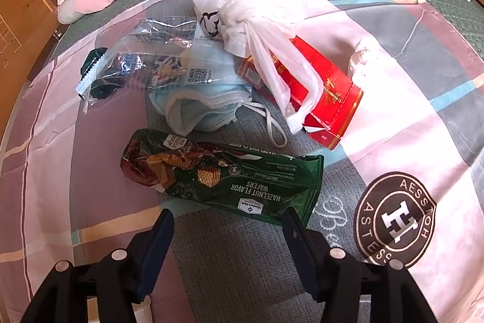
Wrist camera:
In this image, the depth of the crumpled tissue is roughly 13 centimeters.
Of the green hazelnut wafer wrapper and the blue face mask, the camera is farther from the blue face mask.
From where the picture was taken, the white plastic bag is about 11 centimeters away.
